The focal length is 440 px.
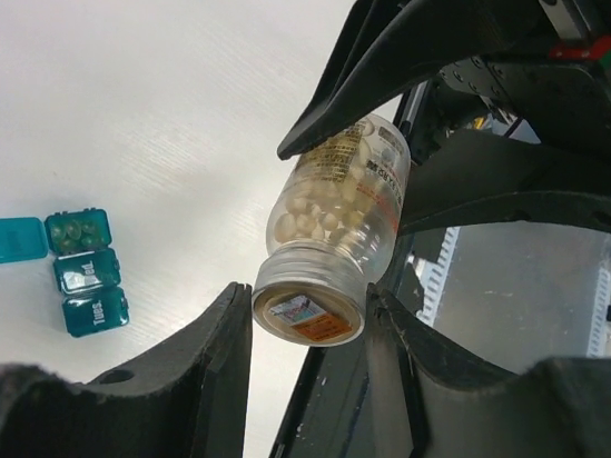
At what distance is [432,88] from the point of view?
1.739 ft

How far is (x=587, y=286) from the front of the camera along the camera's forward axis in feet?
2.25

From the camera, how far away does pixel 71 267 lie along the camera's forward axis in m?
0.30

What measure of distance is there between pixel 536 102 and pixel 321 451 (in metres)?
0.37

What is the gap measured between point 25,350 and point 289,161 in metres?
0.26

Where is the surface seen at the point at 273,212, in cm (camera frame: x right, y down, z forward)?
(-1.2, -0.6, 17.1)

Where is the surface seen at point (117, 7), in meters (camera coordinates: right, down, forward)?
(-0.153, -0.180, 0.360)

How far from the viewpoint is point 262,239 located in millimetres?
402

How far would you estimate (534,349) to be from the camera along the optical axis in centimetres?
59.5

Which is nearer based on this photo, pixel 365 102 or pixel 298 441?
pixel 365 102

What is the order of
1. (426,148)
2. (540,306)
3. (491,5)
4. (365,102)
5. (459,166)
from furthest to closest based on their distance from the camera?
(540,306) → (426,148) → (459,166) → (365,102) → (491,5)

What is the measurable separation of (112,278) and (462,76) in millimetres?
263

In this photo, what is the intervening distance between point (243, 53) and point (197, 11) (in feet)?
0.17

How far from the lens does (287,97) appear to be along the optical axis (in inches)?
17.11

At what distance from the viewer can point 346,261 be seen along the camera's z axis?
0.475ft

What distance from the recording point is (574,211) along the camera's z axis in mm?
142

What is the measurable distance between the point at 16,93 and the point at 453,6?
32.3 cm

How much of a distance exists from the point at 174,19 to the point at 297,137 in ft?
0.90

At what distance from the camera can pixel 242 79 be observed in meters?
0.41

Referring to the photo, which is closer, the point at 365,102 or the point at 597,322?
the point at 365,102

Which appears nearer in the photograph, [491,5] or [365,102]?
[491,5]

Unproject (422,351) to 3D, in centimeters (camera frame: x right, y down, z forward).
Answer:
(2.3, 2.4, 8.5)

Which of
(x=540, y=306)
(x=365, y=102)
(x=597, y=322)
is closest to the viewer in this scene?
(x=365, y=102)
